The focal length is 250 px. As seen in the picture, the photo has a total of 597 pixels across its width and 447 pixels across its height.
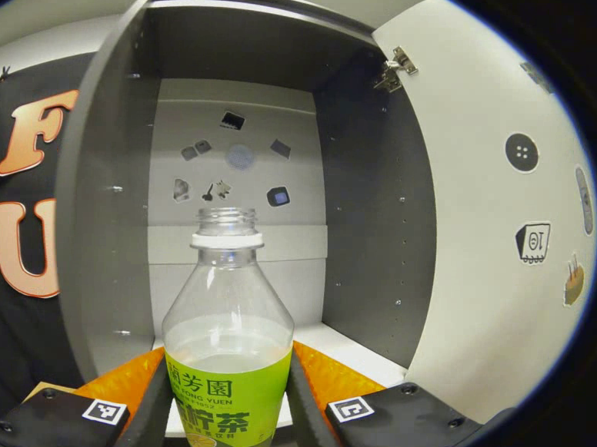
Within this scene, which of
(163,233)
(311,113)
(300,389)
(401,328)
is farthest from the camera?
(311,113)

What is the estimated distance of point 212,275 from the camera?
0.099m

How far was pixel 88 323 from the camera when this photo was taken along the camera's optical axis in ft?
0.353

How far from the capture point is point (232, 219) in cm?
10.4

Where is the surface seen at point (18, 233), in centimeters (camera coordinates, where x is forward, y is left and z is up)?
(31.7, 71.1, -2.2)

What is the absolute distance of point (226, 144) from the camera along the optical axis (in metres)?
0.451

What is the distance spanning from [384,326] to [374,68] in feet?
1.528

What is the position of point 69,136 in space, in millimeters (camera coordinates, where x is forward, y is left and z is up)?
(100, 144, 72)

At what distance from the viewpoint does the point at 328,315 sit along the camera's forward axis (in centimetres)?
47.3

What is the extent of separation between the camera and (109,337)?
142 millimetres

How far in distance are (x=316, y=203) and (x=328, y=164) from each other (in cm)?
9.4

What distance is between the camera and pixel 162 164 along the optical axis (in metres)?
0.400

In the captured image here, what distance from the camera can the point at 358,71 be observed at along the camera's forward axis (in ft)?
1.209

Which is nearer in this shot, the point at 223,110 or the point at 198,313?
the point at 198,313

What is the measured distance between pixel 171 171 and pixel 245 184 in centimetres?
14.6

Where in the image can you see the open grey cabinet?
(106,207)

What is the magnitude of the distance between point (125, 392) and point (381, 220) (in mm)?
375

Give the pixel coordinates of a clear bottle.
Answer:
[229, 353]

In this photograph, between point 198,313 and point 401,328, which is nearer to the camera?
point 198,313
